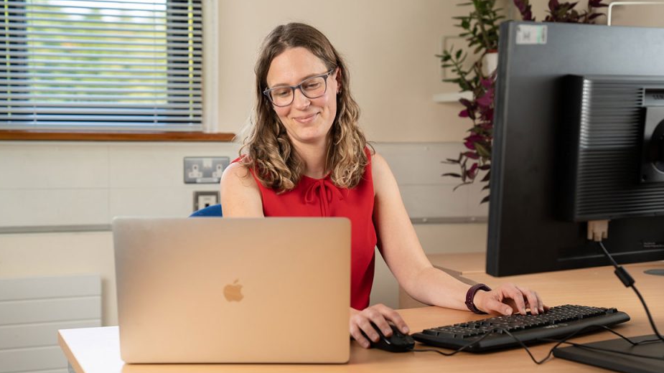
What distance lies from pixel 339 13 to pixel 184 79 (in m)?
0.71

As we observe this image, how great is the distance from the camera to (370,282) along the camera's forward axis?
7.03 feet

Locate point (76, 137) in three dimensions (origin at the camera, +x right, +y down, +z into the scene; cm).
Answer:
(-97, -19, 290)

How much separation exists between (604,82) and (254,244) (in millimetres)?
596

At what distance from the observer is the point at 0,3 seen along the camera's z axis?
2.82 meters

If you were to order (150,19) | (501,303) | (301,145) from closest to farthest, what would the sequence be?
(501,303)
(301,145)
(150,19)

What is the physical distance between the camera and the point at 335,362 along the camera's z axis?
1.29 meters

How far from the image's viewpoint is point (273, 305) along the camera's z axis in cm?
124

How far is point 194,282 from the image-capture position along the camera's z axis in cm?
123

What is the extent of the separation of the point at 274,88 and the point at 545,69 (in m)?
0.99

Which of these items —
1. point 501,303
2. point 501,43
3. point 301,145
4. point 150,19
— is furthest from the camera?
point 150,19

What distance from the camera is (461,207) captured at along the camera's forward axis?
3479 mm

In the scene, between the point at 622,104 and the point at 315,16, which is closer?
the point at 622,104

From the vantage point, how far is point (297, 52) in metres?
2.02

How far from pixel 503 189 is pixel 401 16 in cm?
236

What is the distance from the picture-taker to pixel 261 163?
200 cm

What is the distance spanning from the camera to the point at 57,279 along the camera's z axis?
9.39ft

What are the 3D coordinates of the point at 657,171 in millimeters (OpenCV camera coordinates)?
(531, -25, 1262)

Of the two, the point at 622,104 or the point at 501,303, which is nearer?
the point at 622,104

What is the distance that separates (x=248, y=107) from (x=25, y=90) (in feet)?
2.82

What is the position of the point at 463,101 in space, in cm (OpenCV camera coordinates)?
(54, -35, 316)

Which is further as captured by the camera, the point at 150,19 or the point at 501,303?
the point at 150,19

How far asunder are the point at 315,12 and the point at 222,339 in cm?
220
